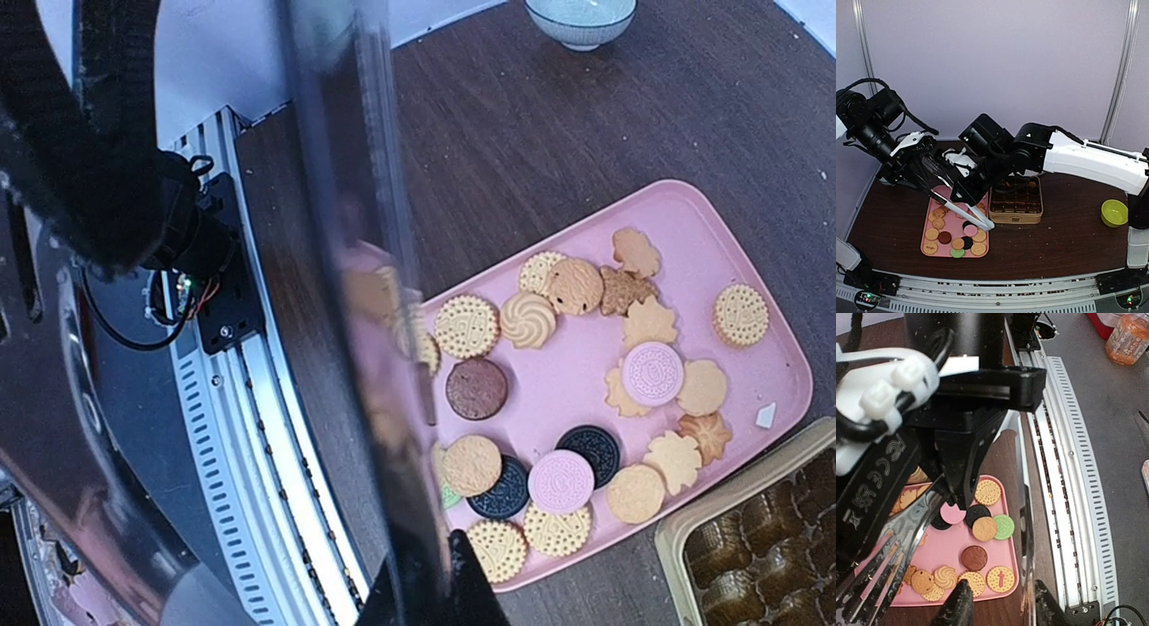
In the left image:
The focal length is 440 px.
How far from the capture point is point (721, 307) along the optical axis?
278 millimetres

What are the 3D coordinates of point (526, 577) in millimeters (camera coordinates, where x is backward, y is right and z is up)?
(-264, 71, -186)

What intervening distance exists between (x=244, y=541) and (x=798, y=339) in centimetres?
49.1

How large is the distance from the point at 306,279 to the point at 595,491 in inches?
11.52

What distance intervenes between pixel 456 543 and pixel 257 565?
329mm

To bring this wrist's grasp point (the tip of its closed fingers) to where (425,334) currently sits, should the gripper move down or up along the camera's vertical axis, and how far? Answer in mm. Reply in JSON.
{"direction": "up", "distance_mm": 36}

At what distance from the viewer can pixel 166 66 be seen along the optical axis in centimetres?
40.6

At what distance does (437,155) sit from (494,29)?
0.610 ft

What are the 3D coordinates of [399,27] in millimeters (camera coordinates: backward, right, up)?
(-472, -31, 350)

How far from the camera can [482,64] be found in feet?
1.338

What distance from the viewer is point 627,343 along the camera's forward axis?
0.947 feet

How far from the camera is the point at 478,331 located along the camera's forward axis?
0.321 meters

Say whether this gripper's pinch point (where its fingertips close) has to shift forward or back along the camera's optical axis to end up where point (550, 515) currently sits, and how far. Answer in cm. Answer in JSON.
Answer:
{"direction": "forward", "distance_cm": 17.8}

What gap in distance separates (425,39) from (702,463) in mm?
494

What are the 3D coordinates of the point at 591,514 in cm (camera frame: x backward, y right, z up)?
(-27.0, 11.5, -14.2)

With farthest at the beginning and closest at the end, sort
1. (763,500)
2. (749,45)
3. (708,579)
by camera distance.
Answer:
(749,45), (763,500), (708,579)

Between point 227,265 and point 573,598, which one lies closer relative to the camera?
point 573,598

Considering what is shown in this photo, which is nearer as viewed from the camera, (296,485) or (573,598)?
(573,598)

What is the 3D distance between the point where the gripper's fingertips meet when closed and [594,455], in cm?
21.7

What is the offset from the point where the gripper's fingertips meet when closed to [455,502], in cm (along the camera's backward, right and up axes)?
(-19.8, 2.0, -8.1)

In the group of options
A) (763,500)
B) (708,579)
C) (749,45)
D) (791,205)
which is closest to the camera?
(708,579)

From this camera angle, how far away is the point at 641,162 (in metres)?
0.337

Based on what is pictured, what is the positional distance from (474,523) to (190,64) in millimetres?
554

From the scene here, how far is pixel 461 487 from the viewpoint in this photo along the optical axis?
0.928 feet

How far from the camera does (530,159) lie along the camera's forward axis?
36.3 cm

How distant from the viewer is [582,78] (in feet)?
1.230

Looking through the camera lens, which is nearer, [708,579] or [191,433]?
[708,579]
